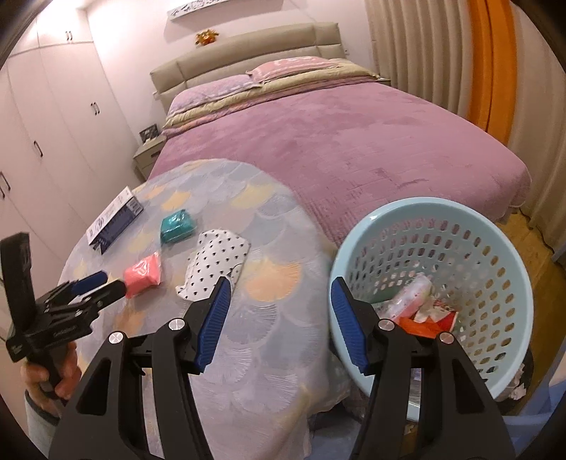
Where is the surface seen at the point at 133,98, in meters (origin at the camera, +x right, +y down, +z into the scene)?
(-1.568, -1.381, 1.561)

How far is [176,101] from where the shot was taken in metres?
1.31

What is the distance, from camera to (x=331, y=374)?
0.17 meters

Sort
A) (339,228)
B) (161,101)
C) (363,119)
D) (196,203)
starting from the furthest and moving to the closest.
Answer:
(161,101) → (363,119) → (339,228) → (196,203)

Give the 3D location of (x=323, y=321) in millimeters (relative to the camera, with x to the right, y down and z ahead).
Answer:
(35, 79, 175)

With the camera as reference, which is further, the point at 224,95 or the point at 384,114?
the point at 224,95

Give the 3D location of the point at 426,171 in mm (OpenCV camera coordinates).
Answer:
(431, -177, 535)

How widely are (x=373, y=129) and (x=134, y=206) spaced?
2.781 ft

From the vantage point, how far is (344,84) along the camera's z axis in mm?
1354

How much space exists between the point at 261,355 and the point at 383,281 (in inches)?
10.70

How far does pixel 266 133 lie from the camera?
90.5 centimetres

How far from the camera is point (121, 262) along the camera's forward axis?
0.902ft

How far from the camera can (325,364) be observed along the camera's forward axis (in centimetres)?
16.0

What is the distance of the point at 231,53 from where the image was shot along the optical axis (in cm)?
144.8

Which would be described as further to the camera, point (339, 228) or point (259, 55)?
point (259, 55)

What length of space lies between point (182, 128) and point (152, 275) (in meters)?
1.41

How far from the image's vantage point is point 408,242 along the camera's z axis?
288 millimetres

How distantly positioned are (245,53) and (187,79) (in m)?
0.58

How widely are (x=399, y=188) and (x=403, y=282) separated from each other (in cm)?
27.4

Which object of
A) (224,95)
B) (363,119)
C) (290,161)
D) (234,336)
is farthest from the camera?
(224,95)

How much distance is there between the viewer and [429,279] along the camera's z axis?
0.32 metres

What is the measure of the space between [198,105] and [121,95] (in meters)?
1.23

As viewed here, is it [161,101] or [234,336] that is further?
[161,101]
